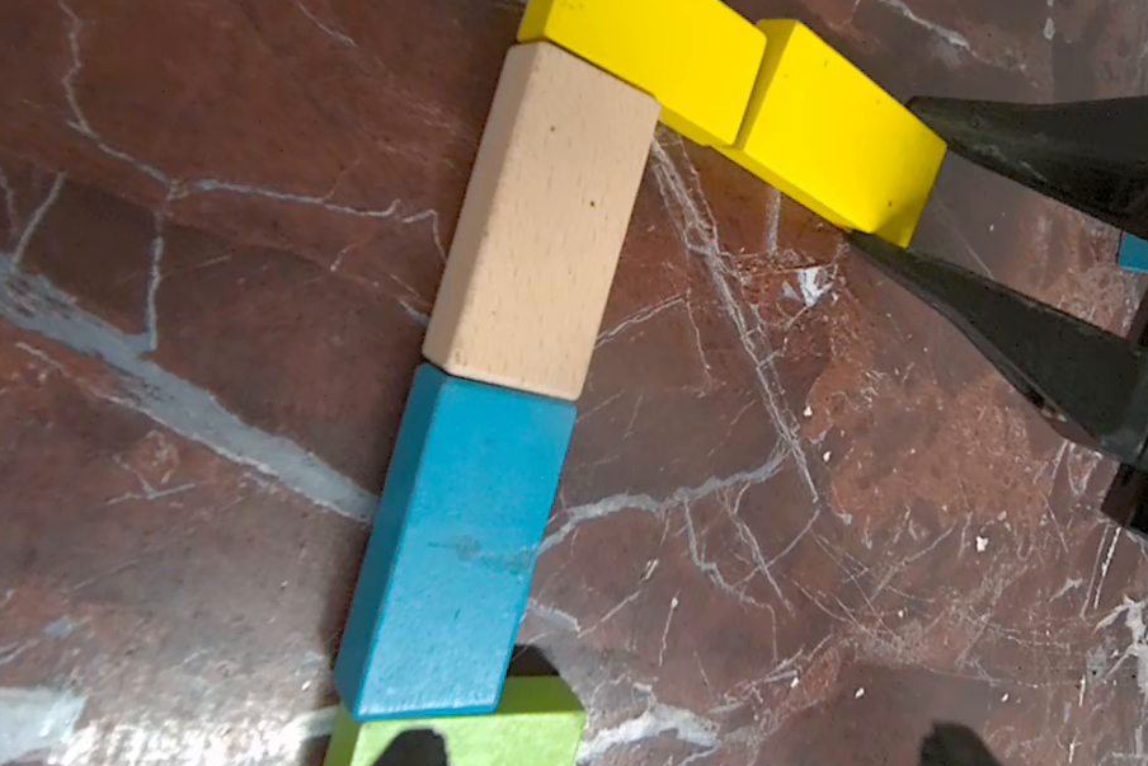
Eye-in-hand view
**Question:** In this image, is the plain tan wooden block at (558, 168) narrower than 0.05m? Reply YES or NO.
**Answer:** YES

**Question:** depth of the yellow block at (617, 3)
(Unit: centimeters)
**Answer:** Its depth is about 16.6cm.

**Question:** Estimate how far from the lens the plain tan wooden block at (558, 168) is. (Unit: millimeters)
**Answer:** The depth is 161mm.

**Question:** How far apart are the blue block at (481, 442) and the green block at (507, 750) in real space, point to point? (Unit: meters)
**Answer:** Best guess: 0.063m.

